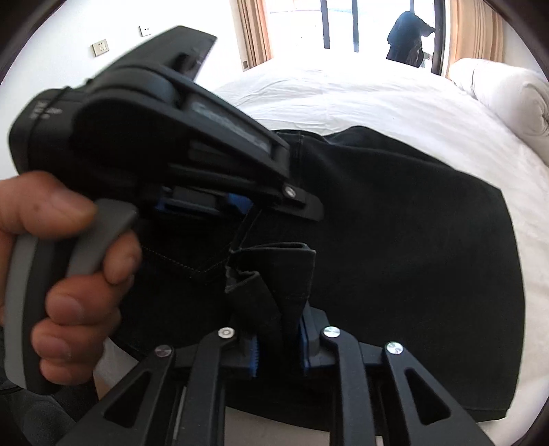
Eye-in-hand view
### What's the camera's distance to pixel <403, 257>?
12.3cm

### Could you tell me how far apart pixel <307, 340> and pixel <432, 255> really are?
11.0cm

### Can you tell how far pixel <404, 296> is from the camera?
11.1cm

